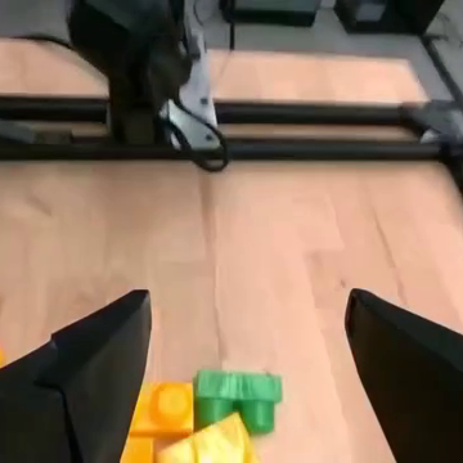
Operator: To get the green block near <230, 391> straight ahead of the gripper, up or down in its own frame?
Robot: Down.
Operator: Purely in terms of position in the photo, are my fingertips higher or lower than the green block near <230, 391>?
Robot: Higher.
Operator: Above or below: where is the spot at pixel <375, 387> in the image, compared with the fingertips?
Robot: Below.
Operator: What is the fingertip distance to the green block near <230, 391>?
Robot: 21.6 cm.
